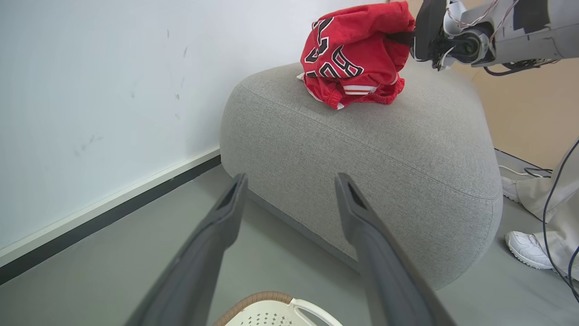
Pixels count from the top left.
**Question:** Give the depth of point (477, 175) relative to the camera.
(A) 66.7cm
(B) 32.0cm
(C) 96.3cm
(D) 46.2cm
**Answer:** B

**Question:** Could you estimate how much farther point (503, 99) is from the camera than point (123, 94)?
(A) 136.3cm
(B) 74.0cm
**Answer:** B

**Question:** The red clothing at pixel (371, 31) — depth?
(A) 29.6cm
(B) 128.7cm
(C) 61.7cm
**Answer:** A

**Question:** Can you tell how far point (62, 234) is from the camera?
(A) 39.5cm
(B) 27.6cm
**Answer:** A

